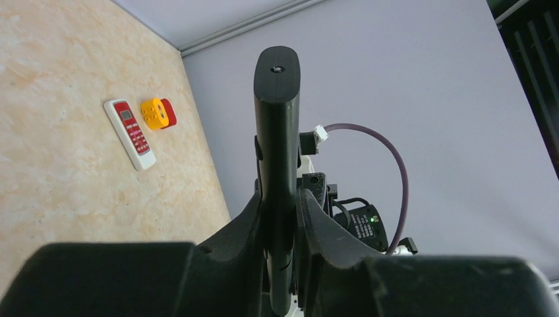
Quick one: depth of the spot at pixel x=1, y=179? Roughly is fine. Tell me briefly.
From the viewpoint of this photo, the spot at pixel x=1, y=179 is 30 cm away.
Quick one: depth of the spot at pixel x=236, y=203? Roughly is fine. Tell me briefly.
From the viewpoint of this photo, the spot at pixel x=236, y=203 is 93 cm away.
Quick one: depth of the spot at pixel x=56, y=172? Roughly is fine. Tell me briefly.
From the viewpoint of this photo, the spot at pixel x=56, y=172 is 36 cm away.
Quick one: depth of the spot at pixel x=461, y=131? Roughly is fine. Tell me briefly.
From the viewpoint of this photo, the spot at pixel x=461, y=131 is 84 cm away.
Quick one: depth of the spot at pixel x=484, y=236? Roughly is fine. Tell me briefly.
From the viewpoint of this photo, the spot at pixel x=484, y=236 is 83 cm away.
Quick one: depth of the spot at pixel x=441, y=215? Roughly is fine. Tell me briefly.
From the viewpoint of this photo, the spot at pixel x=441, y=215 is 85 cm away.
